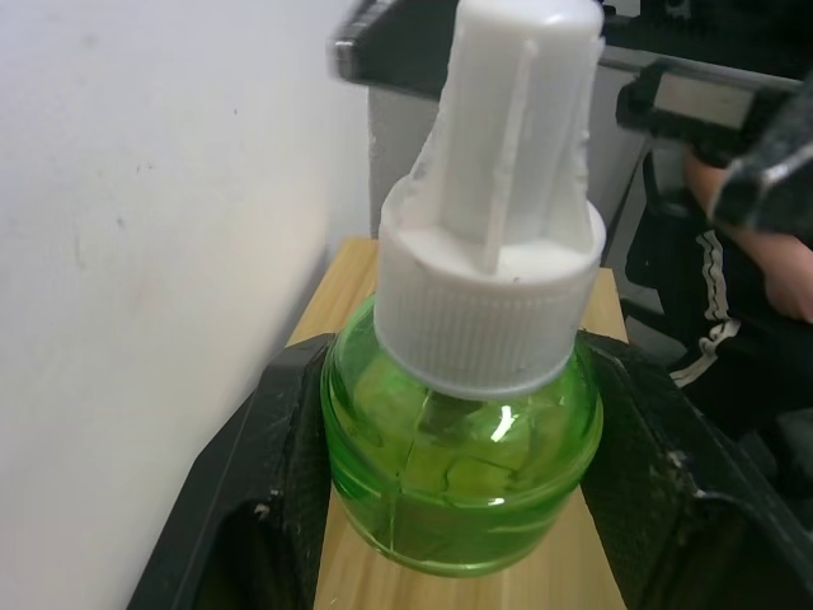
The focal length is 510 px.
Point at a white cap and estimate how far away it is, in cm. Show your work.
Location: (492, 234)
Endpoints: (393, 190), (587, 203)
Apparent span = √((587 − 393)² + (203 − 190)²) = 194 px
Physical span ≈ 2.3 cm
Depth = focal length × physical span / apparent span = 510 × 2.3 / 194 = 6.0 cm
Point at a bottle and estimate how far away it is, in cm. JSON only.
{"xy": [461, 403], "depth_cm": 6.4}
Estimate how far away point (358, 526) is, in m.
0.078
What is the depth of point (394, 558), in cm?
7.7
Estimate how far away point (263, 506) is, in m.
0.056
